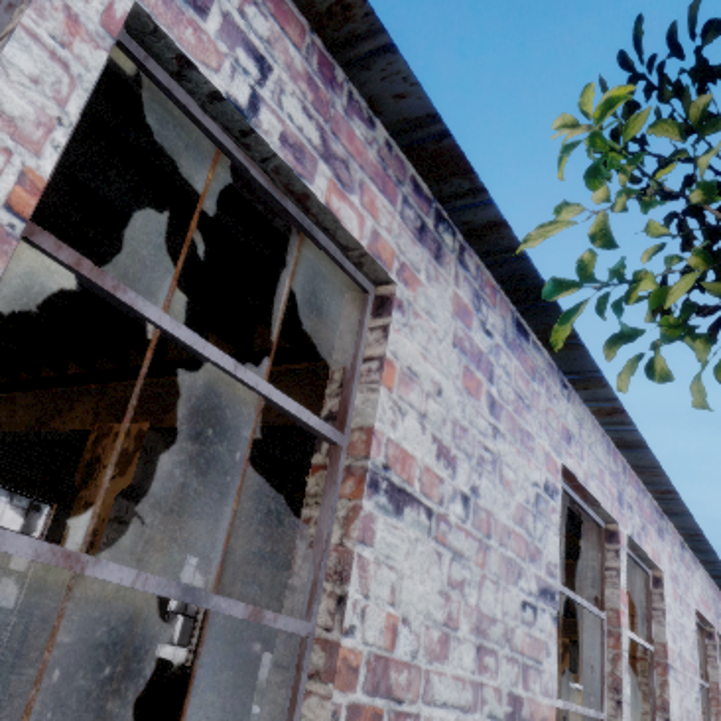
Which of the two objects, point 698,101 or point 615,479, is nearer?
point 698,101

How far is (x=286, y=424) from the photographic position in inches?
184

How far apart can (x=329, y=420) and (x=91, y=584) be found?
3.11 meters

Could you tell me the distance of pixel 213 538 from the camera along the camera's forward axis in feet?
40.8

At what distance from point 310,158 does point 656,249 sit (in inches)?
52.9

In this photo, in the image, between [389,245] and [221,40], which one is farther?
[389,245]

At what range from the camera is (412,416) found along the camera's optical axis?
3.12 m

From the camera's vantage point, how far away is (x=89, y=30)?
167 cm

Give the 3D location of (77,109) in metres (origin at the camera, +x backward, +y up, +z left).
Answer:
(-1.62, 0.70, 0.79)

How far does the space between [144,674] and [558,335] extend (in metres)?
12.5

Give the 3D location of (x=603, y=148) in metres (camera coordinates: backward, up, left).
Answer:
(-2.24, 0.72, -0.80)

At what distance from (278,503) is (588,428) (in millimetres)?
6142

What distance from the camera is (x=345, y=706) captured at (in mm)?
2453

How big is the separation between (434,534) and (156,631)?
446 inches

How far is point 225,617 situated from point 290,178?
1851 centimetres

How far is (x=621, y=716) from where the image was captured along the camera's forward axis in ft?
18.8

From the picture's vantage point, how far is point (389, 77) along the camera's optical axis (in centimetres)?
288

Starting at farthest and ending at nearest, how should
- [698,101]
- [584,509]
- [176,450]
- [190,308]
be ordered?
1. [584,509]
2. [176,450]
3. [190,308]
4. [698,101]

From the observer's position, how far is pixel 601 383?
5394mm

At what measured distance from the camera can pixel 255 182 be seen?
2.48m

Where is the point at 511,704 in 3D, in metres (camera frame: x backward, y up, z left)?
(-3.78, -1.89, -0.80)

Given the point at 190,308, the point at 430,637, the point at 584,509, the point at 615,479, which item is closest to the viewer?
the point at 430,637

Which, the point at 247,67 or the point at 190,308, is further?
the point at 190,308
